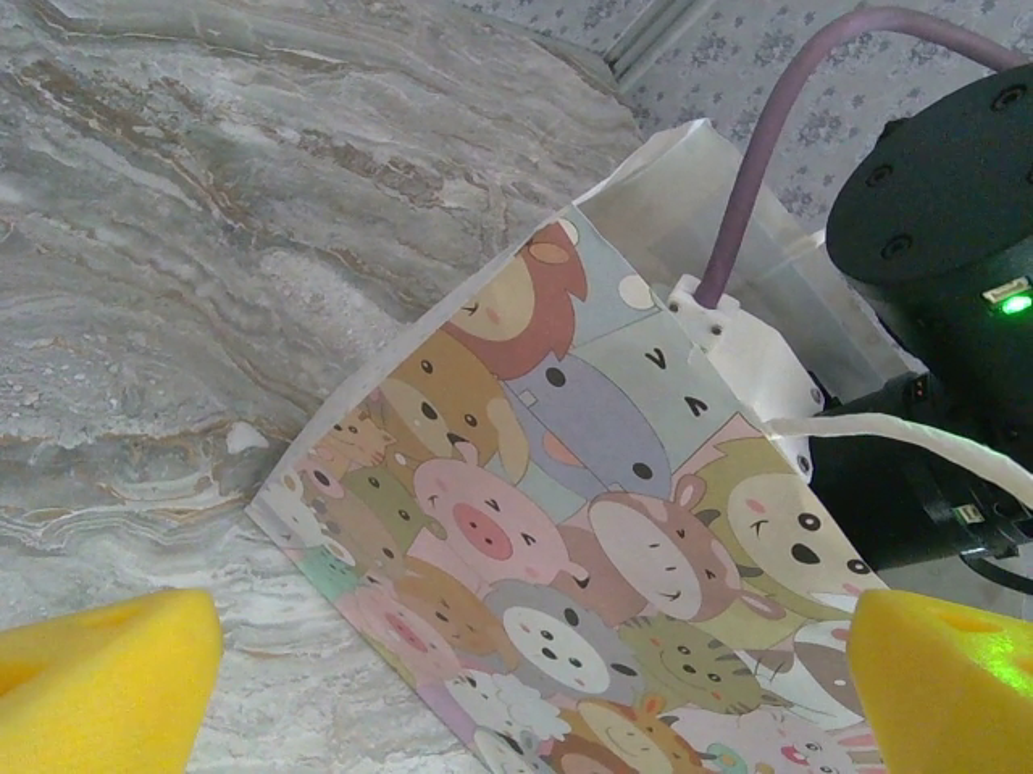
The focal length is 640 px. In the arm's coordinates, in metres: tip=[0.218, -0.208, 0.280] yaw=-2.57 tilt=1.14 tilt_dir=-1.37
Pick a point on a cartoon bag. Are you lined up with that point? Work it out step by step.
Cartoon bag: at (539, 503)
Going straight down, the gripper lands at: (165, 728)
Offset right in the picture ≈ 0.059 m
Offset up in the picture ≈ 0.056 m
Picture right, in the arm's axes = (cos(yaw), sin(yaw)) = (cos(-2.57), sin(-2.57)) = (-0.841, -0.541)
Picture up, in the arm's axes = (-sin(yaw), cos(yaw)) = (0.541, -0.841)
Move = offset right * picture right + offset up * picture up = 0.059 * (-0.841, -0.541) + 0.056 * (0.541, -0.841) = (-0.019, -0.079) m
Goal = tip + move = (0.218, -0.208) + (-0.019, -0.079) = (0.199, -0.287) m
Distance to move = sqrt((-0.019)^2 + (-0.079)^2) = 0.081 m
Lined up (within 0.02 m)? 0.081 >= 0.02, so no
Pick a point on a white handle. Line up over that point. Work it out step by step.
White handle: at (988, 463)
Going straight down, the gripper lands at: (165, 728)
Offset right in the picture ≈ 0.117 m
Offset up in the picture ≈ 0.047 m
Picture right, in the arm's axes = (cos(yaw), sin(yaw)) = (cos(-2.57), sin(-2.57)) = (-0.841, -0.541)
Picture up, in the arm's axes = (-sin(yaw), cos(yaw)) = (0.541, -0.841)
Move = offset right * picture right + offset up * picture up = 0.117 * (-0.841, -0.541) + 0.047 * (0.541, -0.841) = (-0.073, -0.103) m
Goal = tip + move = (0.218, -0.208) + (-0.073, -0.103) = (0.145, -0.311) m
Distance to move = sqrt((-0.073)^2 + (-0.103)^2) = 0.126 m
Lined up before moving (within 0.02 m)? 0.126 >= 0.02, so no
